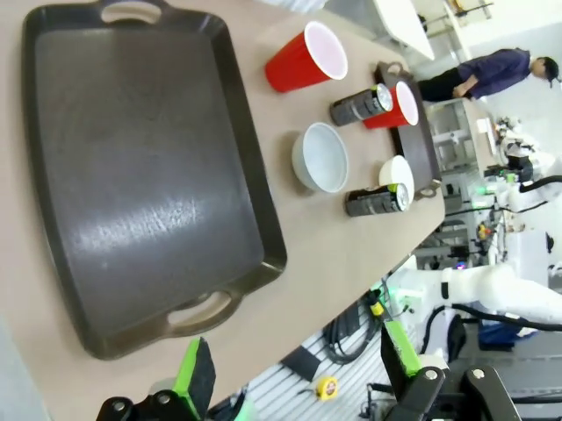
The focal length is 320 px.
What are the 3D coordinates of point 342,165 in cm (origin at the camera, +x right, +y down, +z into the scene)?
(10.6, -8.5, 53.2)

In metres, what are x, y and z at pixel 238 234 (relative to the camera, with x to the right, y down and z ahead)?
(-0.055, 0.025, 0.412)

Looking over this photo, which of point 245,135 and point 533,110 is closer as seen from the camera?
point 245,135

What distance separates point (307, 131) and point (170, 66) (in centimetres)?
21.7

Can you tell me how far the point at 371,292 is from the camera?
0.862 metres

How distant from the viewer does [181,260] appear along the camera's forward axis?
350mm

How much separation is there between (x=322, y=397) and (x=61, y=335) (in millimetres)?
636

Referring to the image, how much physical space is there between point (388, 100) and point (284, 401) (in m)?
0.653

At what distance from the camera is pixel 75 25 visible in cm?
26.6

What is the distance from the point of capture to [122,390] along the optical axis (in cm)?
27.7

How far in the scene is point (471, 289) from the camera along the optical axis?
2.716ft

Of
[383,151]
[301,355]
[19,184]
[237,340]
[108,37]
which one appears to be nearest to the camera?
[19,184]

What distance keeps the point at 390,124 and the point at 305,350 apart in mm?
534

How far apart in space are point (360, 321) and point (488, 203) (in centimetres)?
225.1

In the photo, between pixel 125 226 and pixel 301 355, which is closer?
pixel 125 226

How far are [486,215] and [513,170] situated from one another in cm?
199.8

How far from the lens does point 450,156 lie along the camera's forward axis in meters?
2.688

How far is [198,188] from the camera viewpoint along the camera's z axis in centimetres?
37.5

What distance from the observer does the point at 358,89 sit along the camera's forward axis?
69.6 centimetres

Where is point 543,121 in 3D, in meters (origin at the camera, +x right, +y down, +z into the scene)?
(3.082, -1.101, 2.689)

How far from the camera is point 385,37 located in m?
1.126

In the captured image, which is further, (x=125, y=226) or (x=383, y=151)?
(x=383, y=151)

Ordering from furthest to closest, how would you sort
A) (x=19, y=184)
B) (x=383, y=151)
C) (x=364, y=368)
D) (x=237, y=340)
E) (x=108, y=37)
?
(x=364, y=368), (x=383, y=151), (x=237, y=340), (x=108, y=37), (x=19, y=184)
